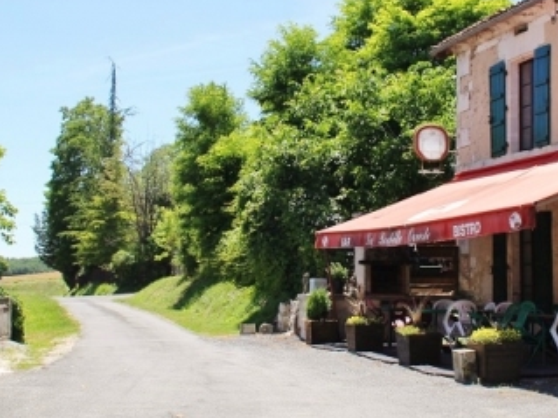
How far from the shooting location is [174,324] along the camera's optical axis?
1122 inches

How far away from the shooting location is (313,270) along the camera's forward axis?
21792 mm

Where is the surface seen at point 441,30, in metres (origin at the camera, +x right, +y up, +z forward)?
(4.75, 5.21, 26.82)

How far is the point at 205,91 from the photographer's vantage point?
3484cm

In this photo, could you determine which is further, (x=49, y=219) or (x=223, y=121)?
(x=49, y=219)

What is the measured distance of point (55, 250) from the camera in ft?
223

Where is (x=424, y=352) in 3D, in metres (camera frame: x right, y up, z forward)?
(2.06, -2.02, 13.06)

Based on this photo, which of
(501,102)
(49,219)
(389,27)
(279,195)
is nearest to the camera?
(501,102)

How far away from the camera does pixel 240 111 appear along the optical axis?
35324 mm

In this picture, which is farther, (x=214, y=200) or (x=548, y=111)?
(x=214, y=200)

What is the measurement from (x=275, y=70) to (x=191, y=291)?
11.0m

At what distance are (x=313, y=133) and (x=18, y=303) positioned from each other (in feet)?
26.1

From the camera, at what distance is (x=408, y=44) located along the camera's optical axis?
88.1ft

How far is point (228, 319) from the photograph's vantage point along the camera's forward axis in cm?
2721

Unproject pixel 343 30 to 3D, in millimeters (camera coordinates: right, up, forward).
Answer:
(2227, 6101, 31651)

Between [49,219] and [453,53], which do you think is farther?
[49,219]

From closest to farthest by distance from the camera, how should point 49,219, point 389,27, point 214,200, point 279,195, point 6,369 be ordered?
point 6,369, point 279,195, point 389,27, point 214,200, point 49,219

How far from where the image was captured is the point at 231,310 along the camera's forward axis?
2843cm

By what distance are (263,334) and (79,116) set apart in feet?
163

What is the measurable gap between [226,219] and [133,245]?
951 inches

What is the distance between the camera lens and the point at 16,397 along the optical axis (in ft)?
33.8

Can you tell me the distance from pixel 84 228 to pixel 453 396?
53712 mm

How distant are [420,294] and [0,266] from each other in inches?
900
